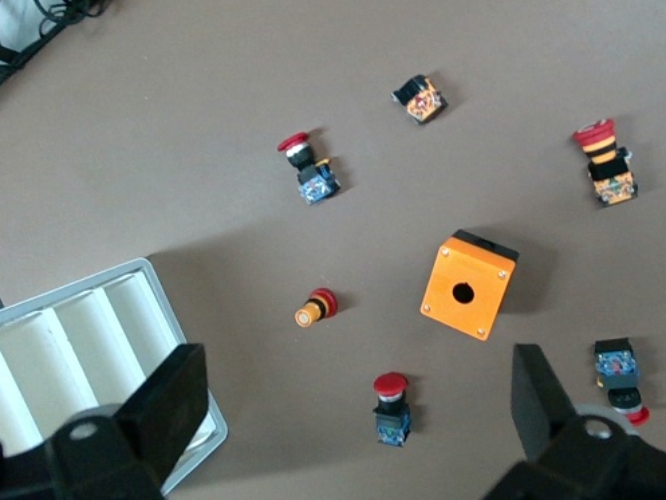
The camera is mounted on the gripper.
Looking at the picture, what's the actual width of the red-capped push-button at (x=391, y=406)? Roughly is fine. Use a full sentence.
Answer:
The estimated width of the red-capped push-button at (x=391, y=406) is 4 cm.
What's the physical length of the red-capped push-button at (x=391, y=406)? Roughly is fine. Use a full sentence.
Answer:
Measured along its longest side, the red-capped push-button at (x=391, y=406) is about 8 cm.
